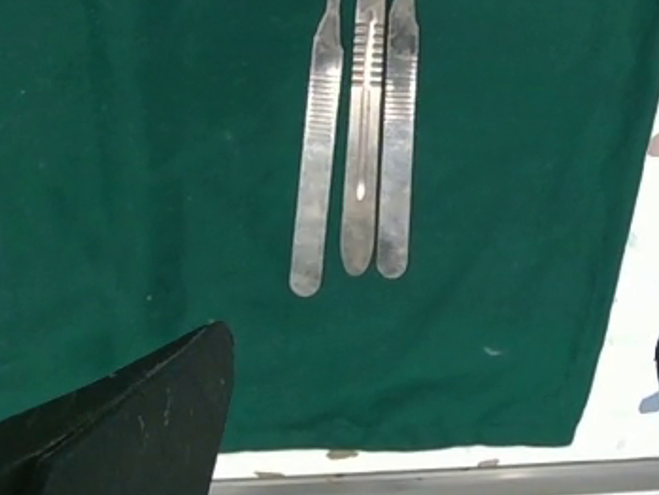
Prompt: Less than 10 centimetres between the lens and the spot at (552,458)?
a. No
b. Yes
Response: a

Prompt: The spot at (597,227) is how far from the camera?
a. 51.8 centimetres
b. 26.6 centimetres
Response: b

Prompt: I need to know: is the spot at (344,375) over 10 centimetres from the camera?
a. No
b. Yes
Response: b

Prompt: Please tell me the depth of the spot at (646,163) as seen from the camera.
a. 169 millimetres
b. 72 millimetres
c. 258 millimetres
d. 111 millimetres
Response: c

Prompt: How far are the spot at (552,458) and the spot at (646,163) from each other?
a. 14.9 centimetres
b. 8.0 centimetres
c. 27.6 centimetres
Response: a

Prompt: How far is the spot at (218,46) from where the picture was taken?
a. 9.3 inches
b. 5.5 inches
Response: a

